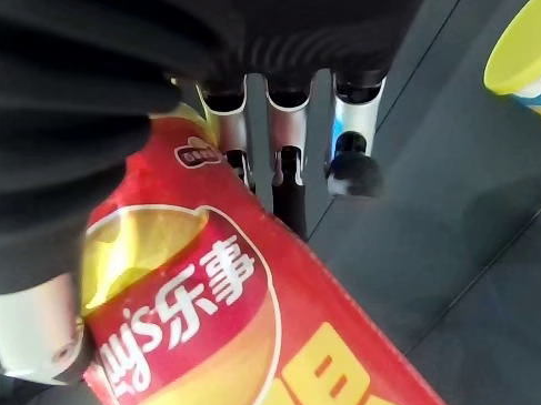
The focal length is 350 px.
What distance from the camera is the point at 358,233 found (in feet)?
1.38

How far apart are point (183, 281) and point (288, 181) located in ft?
0.23

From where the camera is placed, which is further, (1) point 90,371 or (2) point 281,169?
(2) point 281,169

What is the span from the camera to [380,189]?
4.78 inches

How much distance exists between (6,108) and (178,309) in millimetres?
54

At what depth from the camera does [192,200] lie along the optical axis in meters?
0.09

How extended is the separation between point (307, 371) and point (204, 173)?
0.06 metres

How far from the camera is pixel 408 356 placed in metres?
0.49

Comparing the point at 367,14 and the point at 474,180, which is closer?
the point at 367,14

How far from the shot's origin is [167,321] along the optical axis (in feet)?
0.27

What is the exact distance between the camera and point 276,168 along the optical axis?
142 millimetres

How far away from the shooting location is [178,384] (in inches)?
3.06

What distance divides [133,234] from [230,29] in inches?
2.15

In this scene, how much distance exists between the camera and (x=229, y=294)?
0.08 m

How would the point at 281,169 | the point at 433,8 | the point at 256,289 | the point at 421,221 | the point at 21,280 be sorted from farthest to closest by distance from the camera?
the point at 421,221, the point at 433,8, the point at 281,169, the point at 256,289, the point at 21,280

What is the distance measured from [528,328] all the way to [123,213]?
0.41m

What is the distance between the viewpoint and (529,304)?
1.179ft

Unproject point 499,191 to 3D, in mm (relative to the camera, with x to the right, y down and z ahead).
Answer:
(237, -11, 355)

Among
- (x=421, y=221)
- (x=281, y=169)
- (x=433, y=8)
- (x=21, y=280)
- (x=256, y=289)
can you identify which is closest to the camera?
(x=21, y=280)

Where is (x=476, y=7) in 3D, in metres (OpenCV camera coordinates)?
(0.176, -0.167, 0.294)

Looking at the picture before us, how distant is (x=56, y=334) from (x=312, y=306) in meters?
0.06

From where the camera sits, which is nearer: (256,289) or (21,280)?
(21,280)

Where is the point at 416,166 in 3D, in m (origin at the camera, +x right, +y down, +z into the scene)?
(0.155, -0.038, 0.367)
